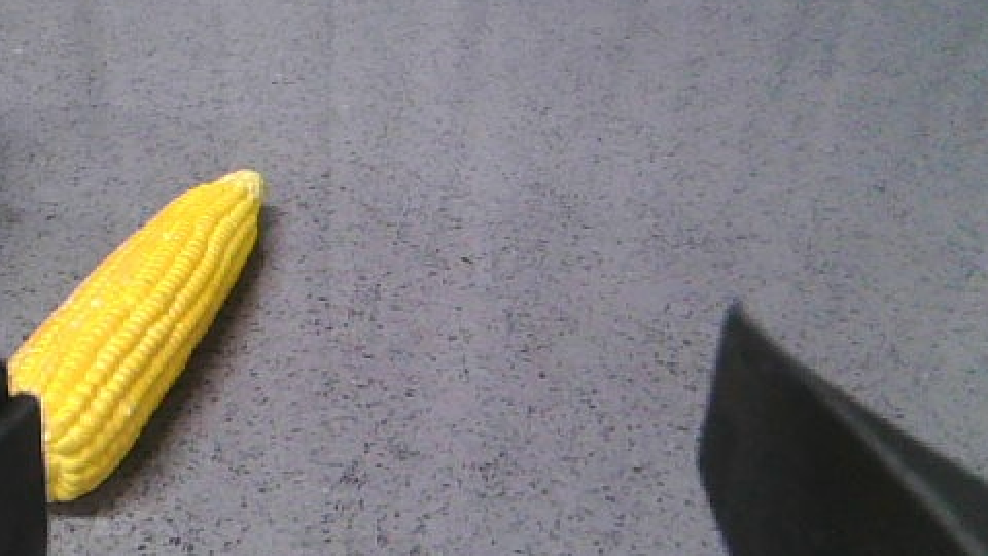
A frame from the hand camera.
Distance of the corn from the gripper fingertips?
249 millimeters

